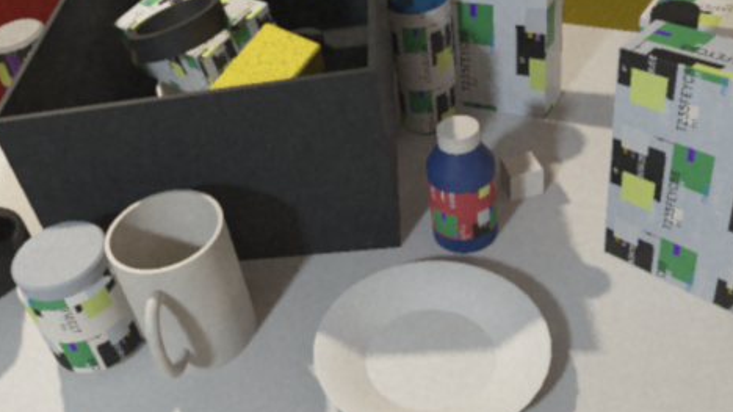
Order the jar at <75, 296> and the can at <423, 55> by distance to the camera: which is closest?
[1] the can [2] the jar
2
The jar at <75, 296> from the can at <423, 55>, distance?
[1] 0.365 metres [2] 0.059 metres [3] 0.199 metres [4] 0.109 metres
1
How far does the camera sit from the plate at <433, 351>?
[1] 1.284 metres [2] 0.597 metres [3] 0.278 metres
2
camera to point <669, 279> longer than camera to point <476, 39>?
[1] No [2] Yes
1
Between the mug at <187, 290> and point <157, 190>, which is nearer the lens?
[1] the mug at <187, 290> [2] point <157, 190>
1
